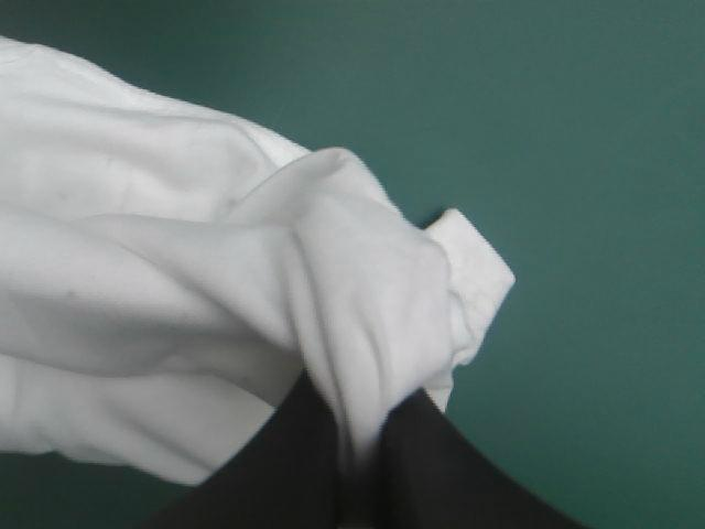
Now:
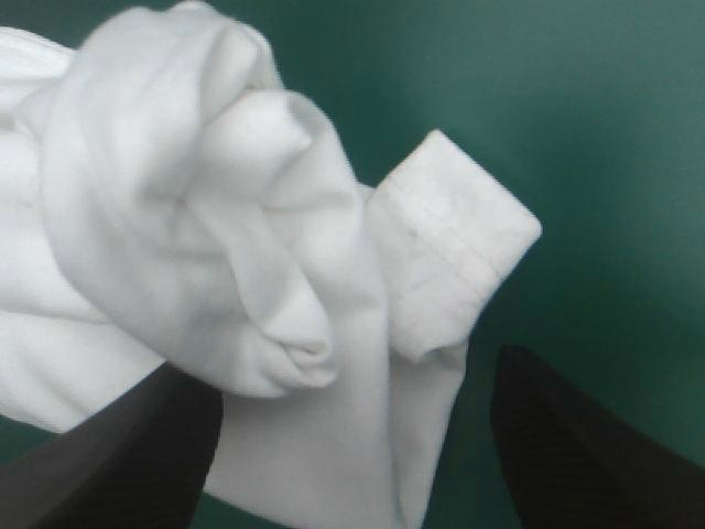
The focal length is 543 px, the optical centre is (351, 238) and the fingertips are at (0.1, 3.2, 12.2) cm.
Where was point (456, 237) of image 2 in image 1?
[470, 283]
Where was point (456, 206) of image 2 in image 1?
[468, 262]
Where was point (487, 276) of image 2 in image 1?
[491, 309]
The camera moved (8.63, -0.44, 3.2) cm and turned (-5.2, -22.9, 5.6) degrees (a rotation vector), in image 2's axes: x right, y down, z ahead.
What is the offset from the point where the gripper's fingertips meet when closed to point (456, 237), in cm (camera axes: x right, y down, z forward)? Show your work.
Same point in image 1: (470, 283)
Lens distortion: small
With the camera's turn undone = (470, 283) rotated by (5.2, 22.9, -5.6) degrees = (736, 211)
Parallax in x = 736 - 456 = 280 px
Pixels from centre = 736 - 351 = 385 px
Depth = (focal length * move right - pixels from centre * move ahead) / parallax = (543 * 8.63 - 385 * 3.2) / 280 = (4686.09 - 1232) / 280 = 3454.09 / 280 = 12.3 cm
Right of the camera = (x - centre x) * depth / focal length = (456 - 351) * 12.3 / 543 = 2.4 cm
Down from the camera = (y - centre y) * depth / focal length = (237 - 238) * 12.3 / 543 = 0.0 cm
Offset = (right, down, depth) - fingertips = (2.4, 0.0, 12.3) - (0.1, 3.2, 12.2) = (2.3, -3.2, 0.1) cm
Between the fingers? no
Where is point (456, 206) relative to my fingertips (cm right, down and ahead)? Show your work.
Same point in image 1: (468, 262)
Lens distortion: small
With the camera's turn undone = (468, 262) rotated by (5.2, 22.9, -5.6) degrees = (732, 186)
Parallax in x = 732 - 456 = 276 px
Pixels from centre = 732 - 351 = 381 px
Depth = (focal length * move right - pixels from centre * move ahead) / parallax = (543 * 8.63 - 381 * 3.2) / 276 = (4686.09 - 1219.2) / 276 = 3466.89 / 276 = 12.6 cm
Right of the camera = (x - centre x) * depth / focal length = (456 - 351) * 12.6 / 543 = 2.4 cm
Down from the camera = (y - centre y) * depth / focal length = (206 - 238) * 12.6 / 543 = -0.7 cm
Offset = (right, down, depth) - fingertips = (2.4, -0.7, 12.6) - (0.1, 3.2, 12.2) = (2.3, -3.9, 0.4) cm
Between the fingers? no
